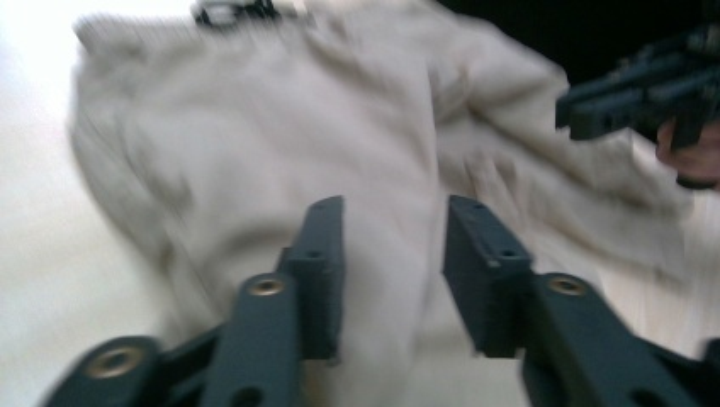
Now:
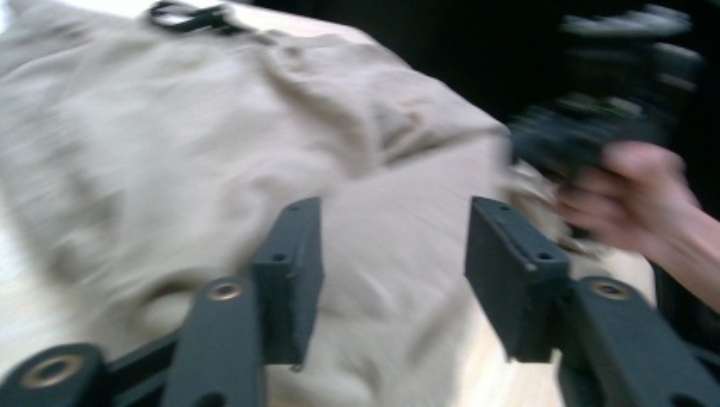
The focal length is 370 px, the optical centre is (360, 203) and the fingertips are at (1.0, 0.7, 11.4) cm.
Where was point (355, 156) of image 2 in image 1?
[407, 127]
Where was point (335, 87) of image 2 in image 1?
[383, 66]
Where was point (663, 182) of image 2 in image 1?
out of view
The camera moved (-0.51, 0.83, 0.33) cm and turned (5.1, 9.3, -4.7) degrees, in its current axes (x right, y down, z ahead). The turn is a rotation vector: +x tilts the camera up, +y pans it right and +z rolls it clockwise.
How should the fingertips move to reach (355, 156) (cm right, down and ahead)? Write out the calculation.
Match in image 1: (407, 127)
Lens distortion: small
With the camera's turn undone = (407, 127) rotated by (-5.1, -9.3, 4.7) degrees = (351, 163)
Shift in y = 163 − 156 = 7 px, too small to triangulate
Estimated depth ≈ 29.0 cm
Right of the camera = (x − centre x) × depth / focal length = (355 − 360) × 29.0 / 370 = -0.4 cm
Down from the camera = (y − centre y) × depth / focal length = (156 − 203) × 29.0 / 370 = -3.7 cm
From the fingertips = (right, down, depth) − fingertips = (-0.4, -3.7, 29.0) − (1.0, 0.7, 11.4) = (-1.4, -4.4, 17.6) cm
Between the fingers? no
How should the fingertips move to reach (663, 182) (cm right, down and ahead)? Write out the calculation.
Match in image 1: out of view, so can't triangulate
Estimated depth ≈ 26.6 cm
Right of the camera ≈ 22.0 cm
Down from the camera ≈ -1.6 cm
From the fingertips = (right, down, depth) − fingertips = (22.0, -1.6, 26.6) − (1.0, 0.7, 11.4) = (21.0, -2.3, 15.2) cm
Between the fingers? no
